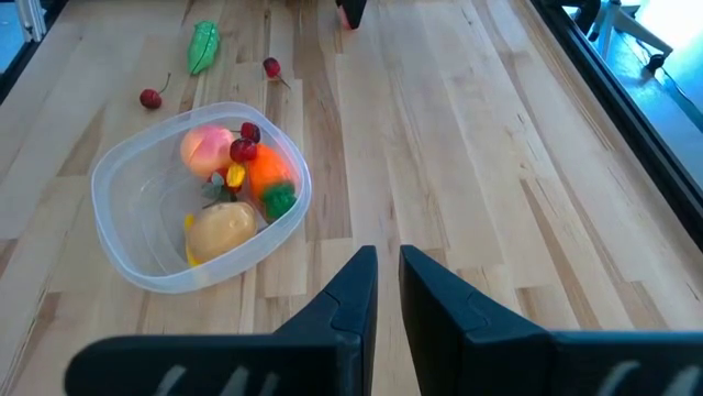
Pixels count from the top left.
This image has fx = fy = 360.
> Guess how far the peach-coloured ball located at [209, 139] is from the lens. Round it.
I'd say 33 centimeters.
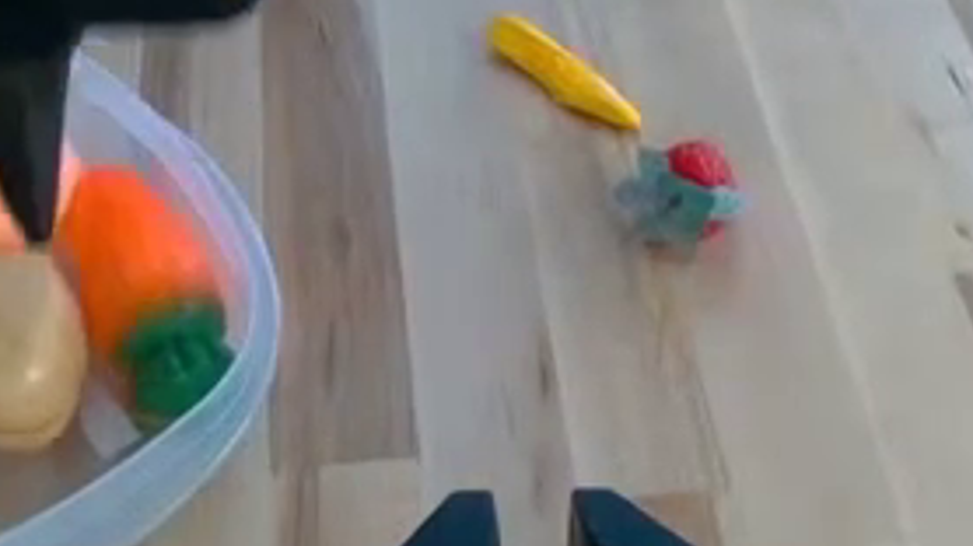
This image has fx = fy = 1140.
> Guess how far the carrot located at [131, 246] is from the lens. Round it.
I'd say 33 centimeters.
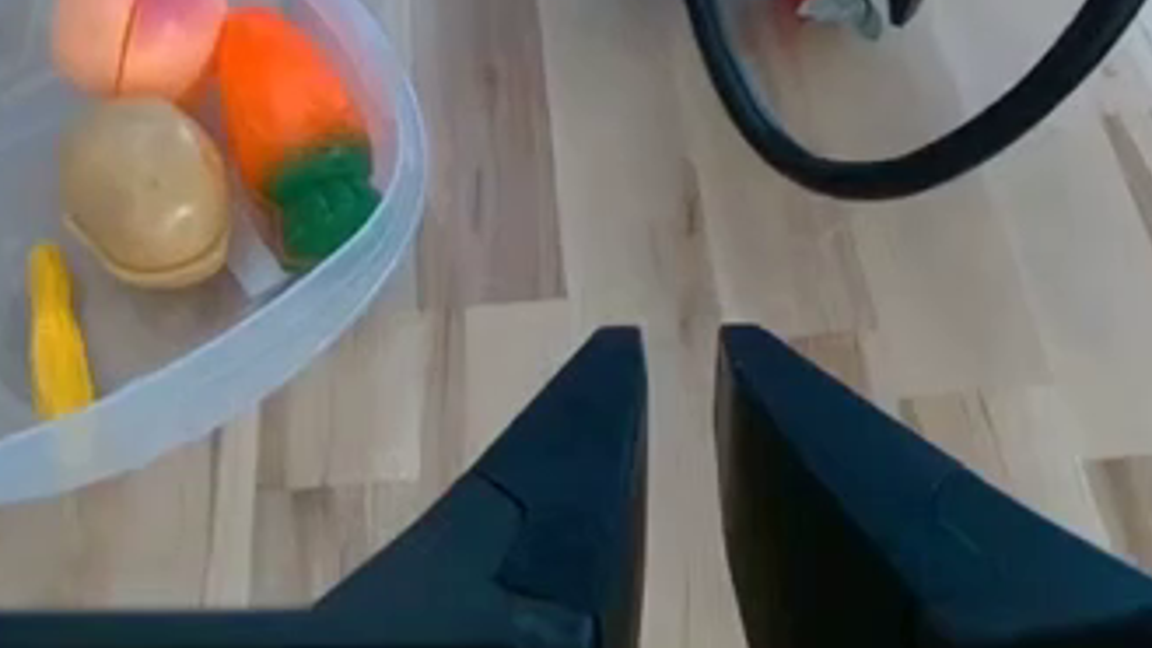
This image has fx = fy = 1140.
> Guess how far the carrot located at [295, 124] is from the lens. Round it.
I'd say 32 centimeters.
